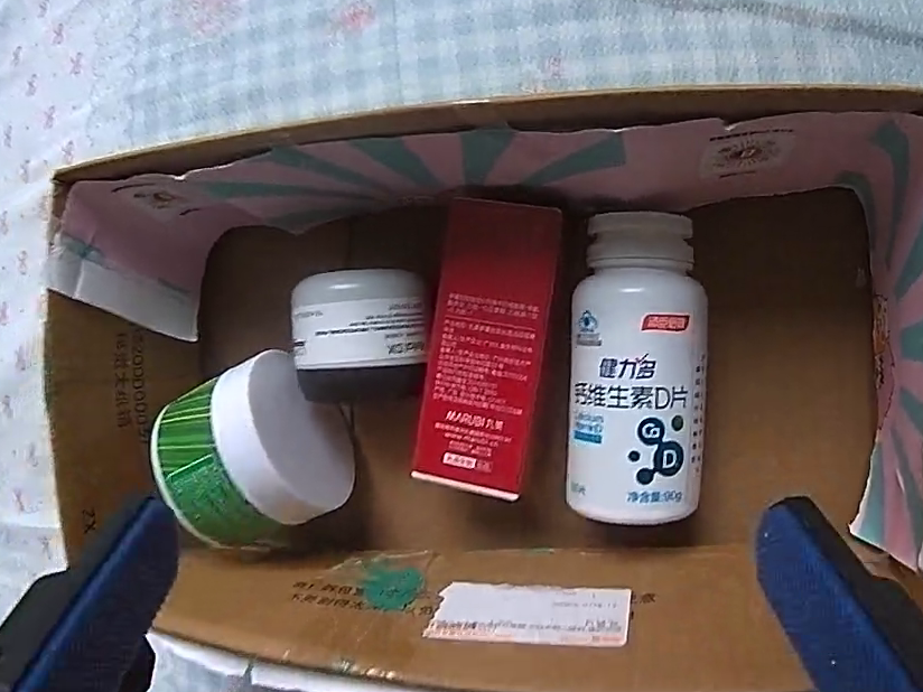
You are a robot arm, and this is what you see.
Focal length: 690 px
To reach the cardboard box at (686,646) from the image centre, should the gripper move away from or towards the image's right edge? Answer in JSON. Answer: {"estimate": "towards"}
If the image were wrongly displayed as its mirror image, which way would one look from the white bottle at (637,372) to find the white jar at (357,333), right or left? Answer in JSON. Answer: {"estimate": "right"}
If each half of the frame held a separate inventory, which half's inventory, left or right, would contain the white bottle at (637,372)? Answer in JSON. Answer: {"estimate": "right"}
